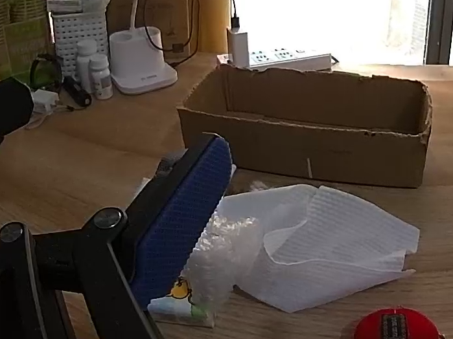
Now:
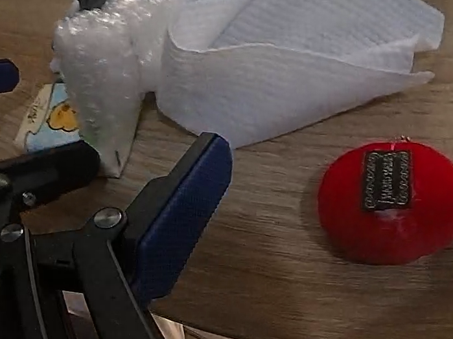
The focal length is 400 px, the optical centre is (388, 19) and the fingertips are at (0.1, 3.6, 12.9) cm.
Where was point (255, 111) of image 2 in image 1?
[308, 292]
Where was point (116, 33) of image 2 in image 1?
[227, 249]
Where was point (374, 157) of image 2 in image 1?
[386, 317]
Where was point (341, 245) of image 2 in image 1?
out of view
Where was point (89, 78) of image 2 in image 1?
[211, 274]
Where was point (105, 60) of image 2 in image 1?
[222, 264]
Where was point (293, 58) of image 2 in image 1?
[334, 266]
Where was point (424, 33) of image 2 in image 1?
[408, 244]
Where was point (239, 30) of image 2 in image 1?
[293, 243]
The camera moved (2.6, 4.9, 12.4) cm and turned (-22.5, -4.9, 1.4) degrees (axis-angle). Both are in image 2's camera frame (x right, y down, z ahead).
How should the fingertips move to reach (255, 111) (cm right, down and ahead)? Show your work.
In image 1: (308, 292)
Lens distortion: too large to triangulate
Depth by eye: about 15.2 cm
Right of the camera: about -5.4 cm
Down from the camera: about 3.7 cm
From the fingertips = (right, down, depth) - fingertips = (-5.4, 3.7, 15.2) - (0.1, 3.6, 12.9) = (-5.5, 0.1, 2.3) cm
Between the fingers? no
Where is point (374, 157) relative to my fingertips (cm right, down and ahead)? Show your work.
In image 1: (386, 317)
Lens distortion: large, but it mostly cancels out here
With the camera's turn undone = (386, 317) rotated by (22.5, 4.9, -1.4) degrees = (422, 120)
Disparity in x = 422 - 374 = 48 px
Pixels from centre = 422 - 388 = 34 px
Depth = (focal length * move right - pixels from centre * move ahead) / disparity = (400 * 2.6 - 34 * 12.4) / 48 = (1040 - 421.6) / 48 = 618.4 / 48 = 12.9 cm
Right of the camera: about -0.5 cm
Down from the camera: about 4.7 cm
From the fingertips = (right, down, depth) - fingertips = (-0.5, 4.7, 12.9) - (0.1, 3.6, 12.9) = (-0.6, 1.1, 0.0) cm
Between the fingers? yes
